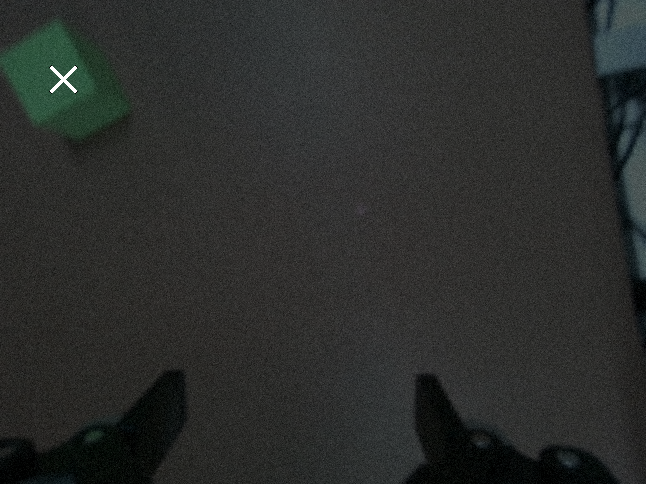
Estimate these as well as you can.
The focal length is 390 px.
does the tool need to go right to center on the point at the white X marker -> no
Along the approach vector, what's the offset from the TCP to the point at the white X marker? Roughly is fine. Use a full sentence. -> The forward offset of the point at the white X marker from the gripper's fingertips along the approach axis is 16 centimetres.
